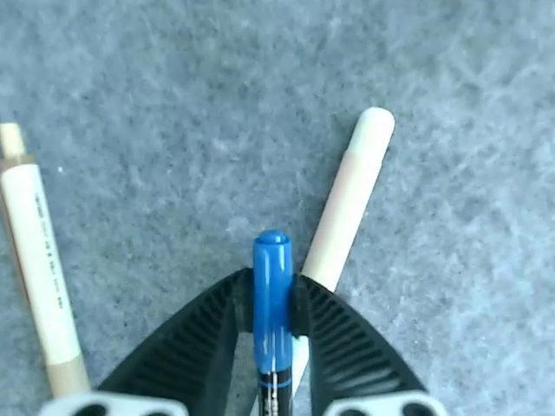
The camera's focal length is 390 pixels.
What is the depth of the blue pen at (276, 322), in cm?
11.6
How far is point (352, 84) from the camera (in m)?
0.126
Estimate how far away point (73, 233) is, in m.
0.130
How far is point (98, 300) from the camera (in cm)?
13.4
